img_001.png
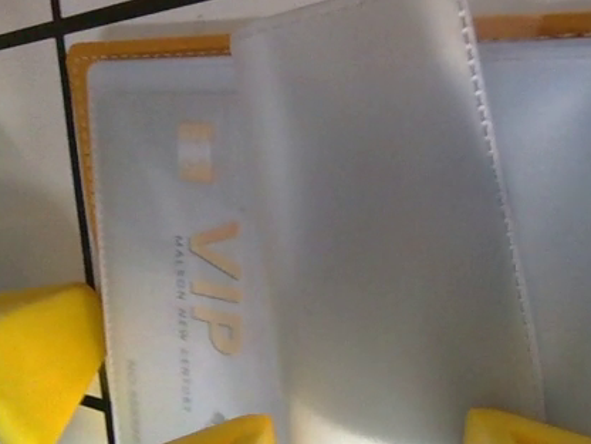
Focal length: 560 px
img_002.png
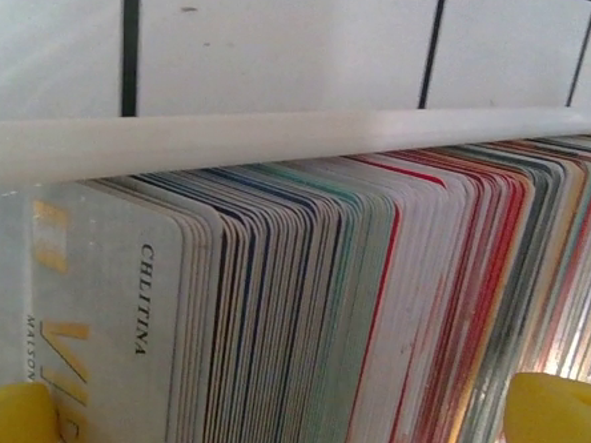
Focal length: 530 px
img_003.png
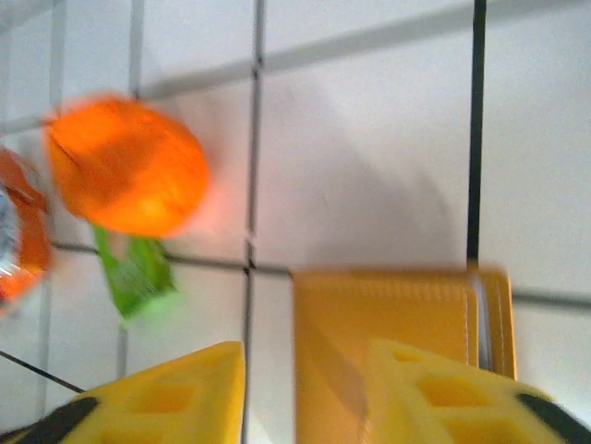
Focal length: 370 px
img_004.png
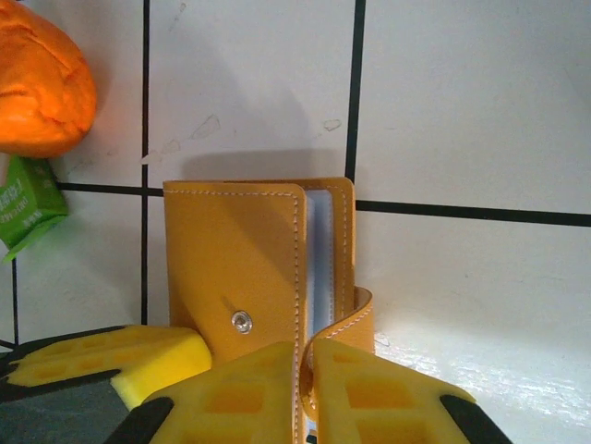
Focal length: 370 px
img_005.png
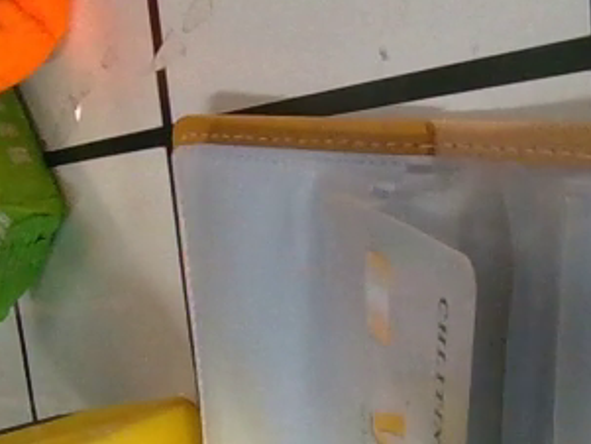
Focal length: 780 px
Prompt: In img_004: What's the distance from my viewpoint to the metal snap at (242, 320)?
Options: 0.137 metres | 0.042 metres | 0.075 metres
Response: 0.137 metres

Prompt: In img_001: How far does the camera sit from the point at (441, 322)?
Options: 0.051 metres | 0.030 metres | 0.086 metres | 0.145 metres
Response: 0.086 metres

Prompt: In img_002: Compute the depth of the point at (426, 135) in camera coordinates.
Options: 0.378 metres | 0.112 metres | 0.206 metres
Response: 0.112 metres

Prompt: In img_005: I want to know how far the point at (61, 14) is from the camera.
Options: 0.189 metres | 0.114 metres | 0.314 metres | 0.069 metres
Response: 0.189 metres

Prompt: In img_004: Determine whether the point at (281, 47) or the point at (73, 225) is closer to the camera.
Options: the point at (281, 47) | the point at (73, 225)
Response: the point at (281, 47)

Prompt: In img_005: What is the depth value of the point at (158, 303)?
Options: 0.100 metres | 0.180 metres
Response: 0.180 metres

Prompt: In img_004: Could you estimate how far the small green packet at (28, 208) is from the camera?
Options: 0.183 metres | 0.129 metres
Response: 0.183 metres

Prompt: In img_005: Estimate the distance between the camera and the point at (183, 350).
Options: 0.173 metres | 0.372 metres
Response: 0.173 metres

